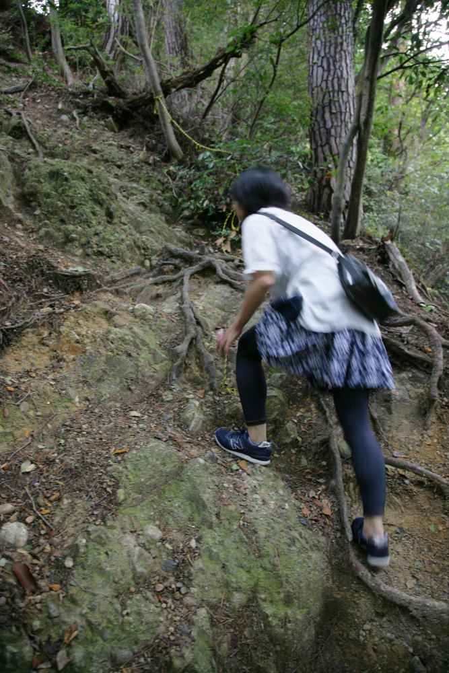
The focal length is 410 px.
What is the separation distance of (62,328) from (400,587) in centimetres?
268

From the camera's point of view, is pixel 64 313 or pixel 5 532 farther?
pixel 64 313

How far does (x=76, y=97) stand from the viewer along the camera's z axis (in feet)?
20.6

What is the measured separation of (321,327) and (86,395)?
5.46 feet

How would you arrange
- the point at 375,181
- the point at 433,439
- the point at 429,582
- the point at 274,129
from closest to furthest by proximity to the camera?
the point at 429,582
the point at 433,439
the point at 274,129
the point at 375,181

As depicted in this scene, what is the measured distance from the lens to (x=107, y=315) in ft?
10.7

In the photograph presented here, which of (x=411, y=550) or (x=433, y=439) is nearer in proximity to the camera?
(x=411, y=550)

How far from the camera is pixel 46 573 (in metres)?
1.86

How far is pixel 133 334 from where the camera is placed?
10.4 ft

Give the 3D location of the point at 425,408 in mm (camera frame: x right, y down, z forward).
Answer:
(1525, 550, 3113)

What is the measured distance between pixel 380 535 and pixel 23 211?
156 inches

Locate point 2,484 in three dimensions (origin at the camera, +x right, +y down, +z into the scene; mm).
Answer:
(-1152, 766, 2123)

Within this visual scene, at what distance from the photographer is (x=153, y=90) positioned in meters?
5.50

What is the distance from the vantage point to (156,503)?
229 centimetres

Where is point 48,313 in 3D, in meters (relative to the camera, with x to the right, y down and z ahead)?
(-1.28, -0.17, 2.98)

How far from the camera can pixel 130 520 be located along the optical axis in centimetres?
217

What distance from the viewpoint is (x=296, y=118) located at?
17.6ft

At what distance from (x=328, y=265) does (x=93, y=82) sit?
681cm

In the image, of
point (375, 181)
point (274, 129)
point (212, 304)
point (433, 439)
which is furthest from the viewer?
point (375, 181)

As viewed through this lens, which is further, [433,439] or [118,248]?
[118,248]

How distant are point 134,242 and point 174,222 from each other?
3.30 ft

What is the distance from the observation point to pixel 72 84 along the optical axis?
6688 millimetres

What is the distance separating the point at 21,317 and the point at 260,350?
1830 mm
